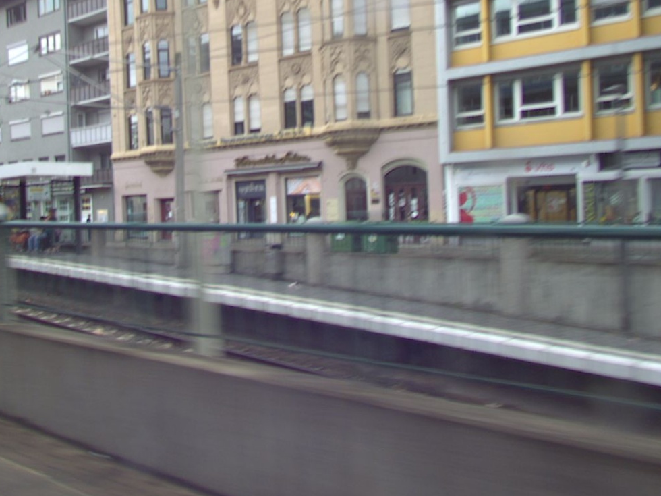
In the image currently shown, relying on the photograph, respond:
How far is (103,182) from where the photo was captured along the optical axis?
40.7 metres

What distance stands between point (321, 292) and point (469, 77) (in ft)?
53.4

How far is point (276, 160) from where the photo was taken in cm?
3375

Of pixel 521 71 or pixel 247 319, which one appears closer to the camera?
pixel 247 319

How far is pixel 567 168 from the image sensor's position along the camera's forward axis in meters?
27.2

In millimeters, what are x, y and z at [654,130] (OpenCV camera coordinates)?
(11241, -4075, 25686)

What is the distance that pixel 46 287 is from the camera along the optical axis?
20.1 metres

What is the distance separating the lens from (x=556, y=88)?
2716cm

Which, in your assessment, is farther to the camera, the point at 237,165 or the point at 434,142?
the point at 237,165

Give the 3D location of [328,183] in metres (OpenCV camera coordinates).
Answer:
(-0.16, -3.00, 32.38)

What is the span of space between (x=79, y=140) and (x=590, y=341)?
36871mm

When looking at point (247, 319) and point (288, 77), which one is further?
point (288, 77)

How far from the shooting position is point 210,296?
48.2 feet

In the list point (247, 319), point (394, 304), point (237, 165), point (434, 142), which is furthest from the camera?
point (237, 165)

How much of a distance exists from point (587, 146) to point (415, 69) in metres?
7.67

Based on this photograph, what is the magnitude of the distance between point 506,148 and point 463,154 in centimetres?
169

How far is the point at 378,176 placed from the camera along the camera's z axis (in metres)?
31.1

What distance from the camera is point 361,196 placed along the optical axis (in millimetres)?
31961

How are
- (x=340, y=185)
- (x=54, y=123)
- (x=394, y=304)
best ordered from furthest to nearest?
(x=54, y=123) > (x=340, y=185) > (x=394, y=304)

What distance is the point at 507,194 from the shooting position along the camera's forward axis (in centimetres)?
2840

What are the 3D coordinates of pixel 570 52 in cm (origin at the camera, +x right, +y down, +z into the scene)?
(873, -705, 2621)

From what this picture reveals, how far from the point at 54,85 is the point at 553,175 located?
3159 centimetres

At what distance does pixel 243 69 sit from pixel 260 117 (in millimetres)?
2687
